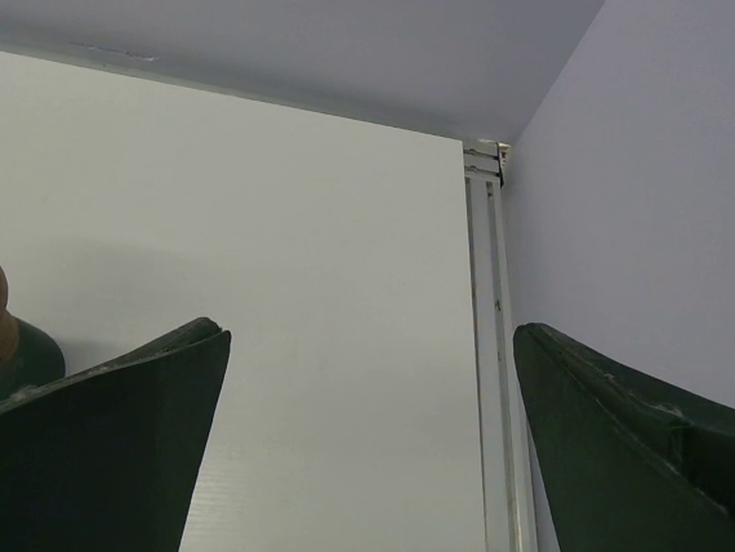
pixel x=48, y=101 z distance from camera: 542 millimetres.
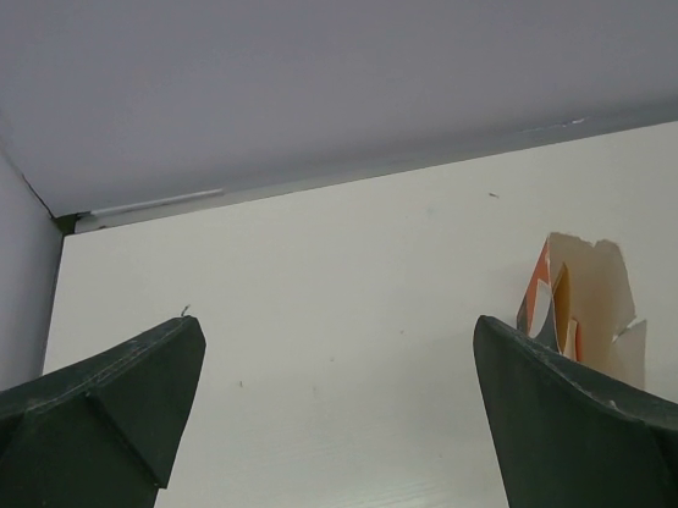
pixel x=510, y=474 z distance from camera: 110 millimetres.
